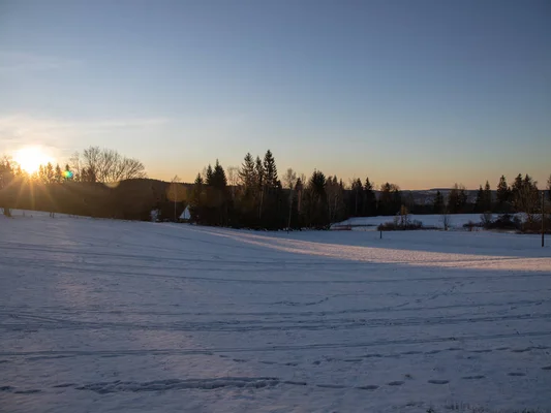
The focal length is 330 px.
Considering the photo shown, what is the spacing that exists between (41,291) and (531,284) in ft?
60.7

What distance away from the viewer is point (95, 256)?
58.6 ft

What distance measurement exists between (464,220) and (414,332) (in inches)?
2735

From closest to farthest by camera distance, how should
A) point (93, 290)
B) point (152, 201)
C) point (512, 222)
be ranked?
1. point (93, 290)
2. point (512, 222)
3. point (152, 201)

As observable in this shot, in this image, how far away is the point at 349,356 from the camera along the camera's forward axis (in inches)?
276

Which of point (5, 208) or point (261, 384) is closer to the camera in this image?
point (261, 384)

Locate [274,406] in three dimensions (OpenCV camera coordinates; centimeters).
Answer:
(-1, 322, 531)

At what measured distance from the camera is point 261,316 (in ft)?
31.4

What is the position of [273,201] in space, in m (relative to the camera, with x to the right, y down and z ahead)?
(-0.32, -0.77, 56.33)

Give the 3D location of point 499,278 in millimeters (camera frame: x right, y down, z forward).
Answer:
(10155, 3257, 14751)

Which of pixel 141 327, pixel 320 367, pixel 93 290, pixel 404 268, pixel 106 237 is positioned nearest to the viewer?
pixel 320 367

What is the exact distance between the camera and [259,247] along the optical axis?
27056 millimetres

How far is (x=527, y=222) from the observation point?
45351 mm

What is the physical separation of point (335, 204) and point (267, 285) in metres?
62.7

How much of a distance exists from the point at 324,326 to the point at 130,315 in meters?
5.44

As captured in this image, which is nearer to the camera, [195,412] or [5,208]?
[195,412]

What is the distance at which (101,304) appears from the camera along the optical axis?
10370mm

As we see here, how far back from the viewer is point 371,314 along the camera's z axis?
9.80 metres

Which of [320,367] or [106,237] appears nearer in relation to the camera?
[320,367]

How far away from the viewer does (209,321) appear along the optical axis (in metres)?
9.07

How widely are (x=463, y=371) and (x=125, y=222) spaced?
3862cm

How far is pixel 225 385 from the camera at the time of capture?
231 inches

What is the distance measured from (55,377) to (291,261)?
48.5ft
